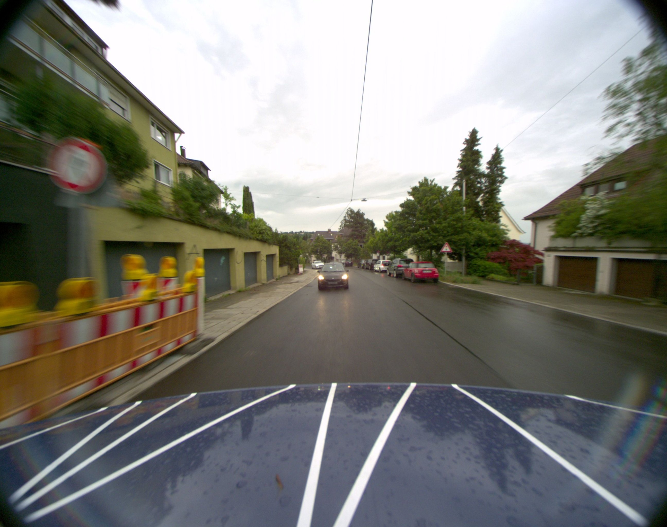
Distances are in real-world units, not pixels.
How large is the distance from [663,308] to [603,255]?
4.52 metres

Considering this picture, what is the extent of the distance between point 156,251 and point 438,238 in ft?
57.9

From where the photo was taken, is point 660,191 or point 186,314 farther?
point 660,191

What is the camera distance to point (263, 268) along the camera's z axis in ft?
52.5

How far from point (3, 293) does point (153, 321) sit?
2.71 meters

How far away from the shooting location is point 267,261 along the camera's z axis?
1802 cm

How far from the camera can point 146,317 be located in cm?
320

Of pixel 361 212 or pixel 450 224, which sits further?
pixel 361 212

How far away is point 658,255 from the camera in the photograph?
8278 mm

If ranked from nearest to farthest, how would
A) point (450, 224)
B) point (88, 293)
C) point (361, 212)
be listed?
1. point (88, 293)
2. point (450, 224)
3. point (361, 212)

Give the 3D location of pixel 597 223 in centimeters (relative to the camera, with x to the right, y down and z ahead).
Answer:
(1284, -208, 1144)

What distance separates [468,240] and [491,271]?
10.6ft

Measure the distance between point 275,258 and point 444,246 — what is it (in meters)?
13.9

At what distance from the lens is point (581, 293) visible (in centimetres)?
1257

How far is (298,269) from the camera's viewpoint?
1080 inches

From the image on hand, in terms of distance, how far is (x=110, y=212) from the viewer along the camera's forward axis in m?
2.74

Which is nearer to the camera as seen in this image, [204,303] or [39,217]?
[39,217]

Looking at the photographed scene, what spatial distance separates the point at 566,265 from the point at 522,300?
792cm

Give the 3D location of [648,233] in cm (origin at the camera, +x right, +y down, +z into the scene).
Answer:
(1312, -138, 979)

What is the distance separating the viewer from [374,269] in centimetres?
3084

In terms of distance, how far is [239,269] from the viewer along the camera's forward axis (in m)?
12.4

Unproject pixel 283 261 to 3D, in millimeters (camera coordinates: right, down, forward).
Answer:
(-4465, -420, 20574)

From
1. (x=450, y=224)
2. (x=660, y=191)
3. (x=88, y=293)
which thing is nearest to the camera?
(x=88, y=293)
